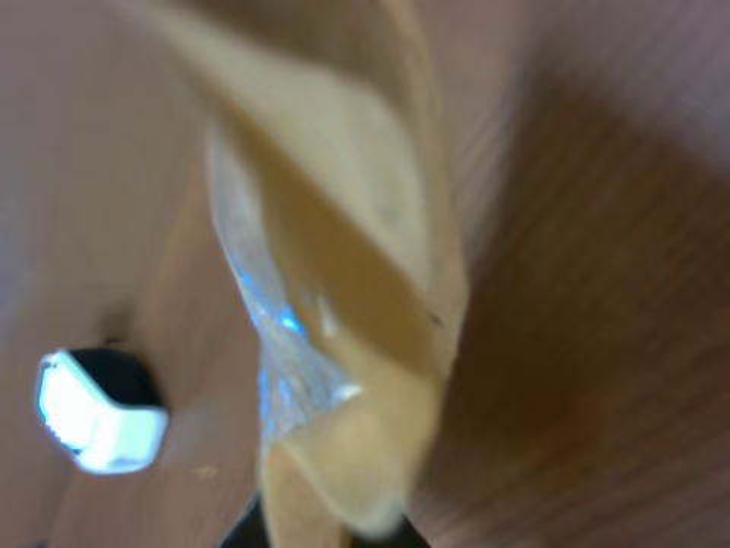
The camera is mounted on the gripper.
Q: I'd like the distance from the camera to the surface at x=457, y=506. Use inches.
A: Close to 9 in.
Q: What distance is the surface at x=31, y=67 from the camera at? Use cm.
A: Around 34 cm.
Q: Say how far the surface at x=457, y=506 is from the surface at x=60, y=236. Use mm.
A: Somewhere around 424 mm.
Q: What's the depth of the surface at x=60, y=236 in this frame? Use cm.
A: About 45 cm.
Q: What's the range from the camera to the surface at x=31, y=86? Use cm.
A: I'd estimate 35 cm.
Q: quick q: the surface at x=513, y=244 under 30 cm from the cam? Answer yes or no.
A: yes
